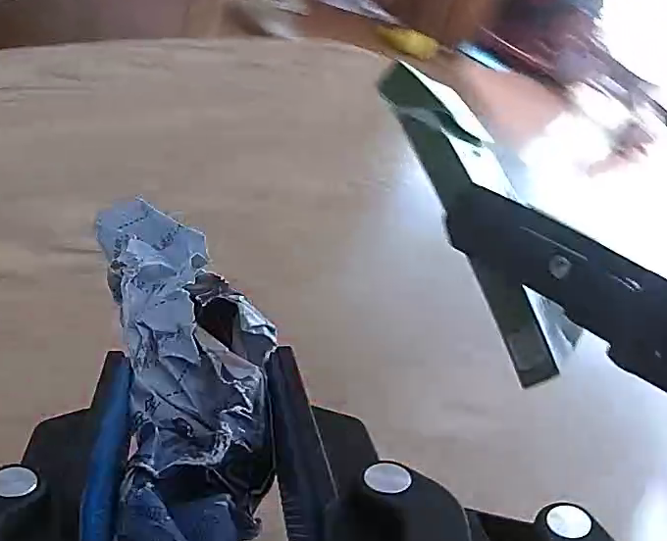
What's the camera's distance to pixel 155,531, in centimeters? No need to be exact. Roughly 9 cm.
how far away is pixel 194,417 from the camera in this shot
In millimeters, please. Around 104 mm.
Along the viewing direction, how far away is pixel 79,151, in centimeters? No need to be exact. Around 35 cm.
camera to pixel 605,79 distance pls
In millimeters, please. Pixel 605,79 sits about 2586 mm away.
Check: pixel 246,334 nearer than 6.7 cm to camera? Nope.
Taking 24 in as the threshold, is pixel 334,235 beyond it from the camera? Nope.
